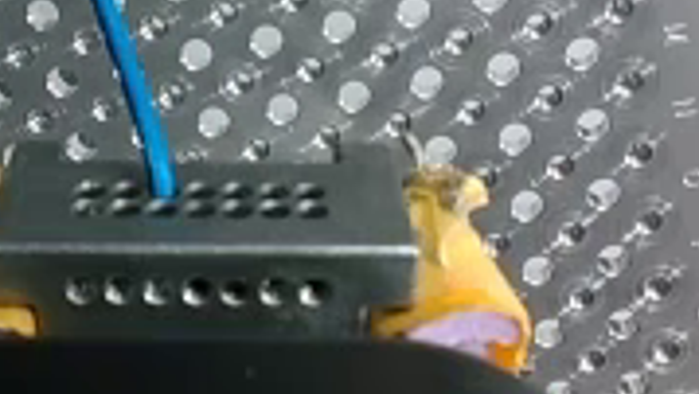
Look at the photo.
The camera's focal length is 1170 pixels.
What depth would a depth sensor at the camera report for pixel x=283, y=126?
32.8 centimetres.
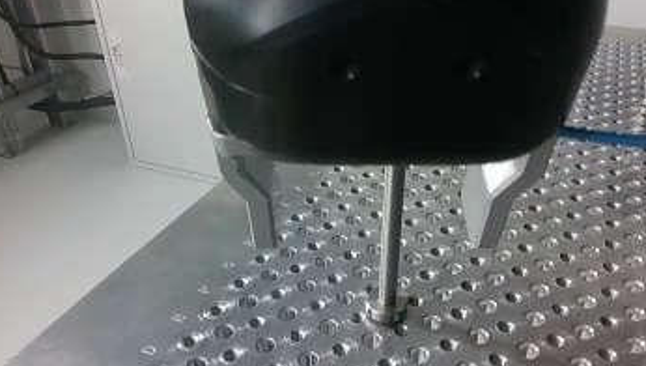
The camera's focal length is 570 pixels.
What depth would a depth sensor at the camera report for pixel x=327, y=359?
23.0 centimetres.
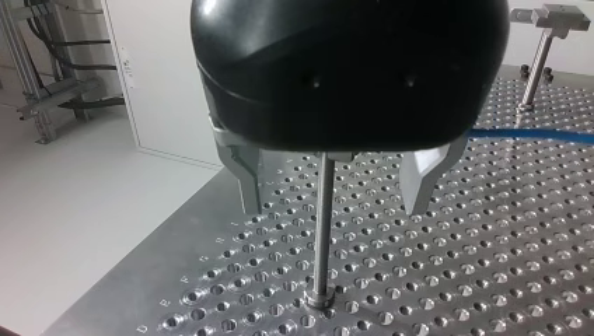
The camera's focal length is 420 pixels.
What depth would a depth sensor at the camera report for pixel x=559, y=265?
28.6 centimetres.
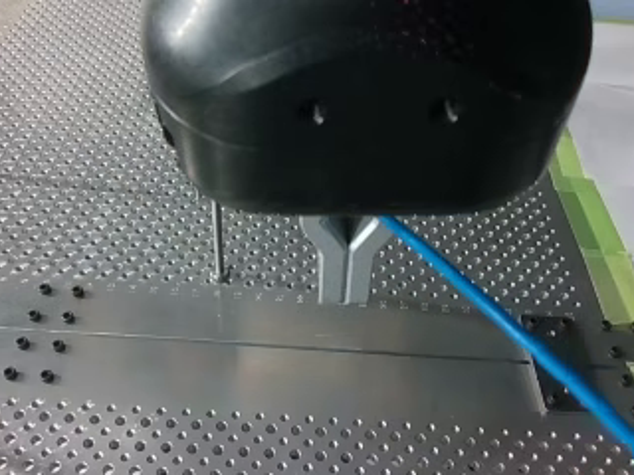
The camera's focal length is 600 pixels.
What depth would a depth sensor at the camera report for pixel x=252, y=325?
54.9 centimetres.
